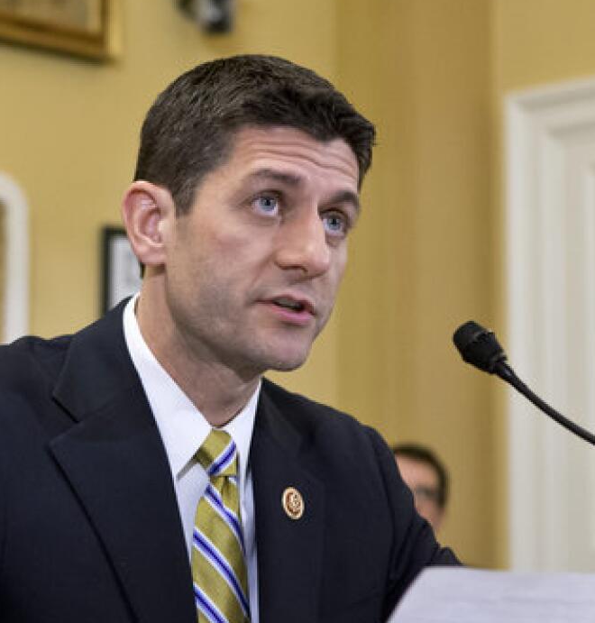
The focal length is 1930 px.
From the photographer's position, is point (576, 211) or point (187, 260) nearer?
point (187, 260)

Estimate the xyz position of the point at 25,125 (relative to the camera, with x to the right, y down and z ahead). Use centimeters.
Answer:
(-80, -55, 571)

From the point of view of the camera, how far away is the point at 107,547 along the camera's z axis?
1.95 metres

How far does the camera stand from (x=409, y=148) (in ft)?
21.2

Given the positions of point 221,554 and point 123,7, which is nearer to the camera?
point 221,554

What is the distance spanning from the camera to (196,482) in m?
2.09

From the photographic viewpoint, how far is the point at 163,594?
1.94 meters

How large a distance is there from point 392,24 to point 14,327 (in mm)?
1794

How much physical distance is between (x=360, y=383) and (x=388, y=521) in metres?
4.18

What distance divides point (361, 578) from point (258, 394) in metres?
0.24

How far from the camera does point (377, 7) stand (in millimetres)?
6555

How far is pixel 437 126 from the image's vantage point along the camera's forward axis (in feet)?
21.4

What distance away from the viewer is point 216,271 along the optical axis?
2089 mm

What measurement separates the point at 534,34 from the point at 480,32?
190 millimetres

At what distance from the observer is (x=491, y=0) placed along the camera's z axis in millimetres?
6725

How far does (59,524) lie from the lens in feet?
6.39

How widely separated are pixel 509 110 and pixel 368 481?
4480 millimetres

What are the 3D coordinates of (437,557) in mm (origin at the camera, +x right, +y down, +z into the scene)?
(170, 299, 2338)

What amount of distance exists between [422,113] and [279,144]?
4.42 metres

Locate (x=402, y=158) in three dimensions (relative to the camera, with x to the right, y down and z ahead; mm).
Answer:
(351, -512, 6474)

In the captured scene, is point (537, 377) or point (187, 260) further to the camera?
point (537, 377)
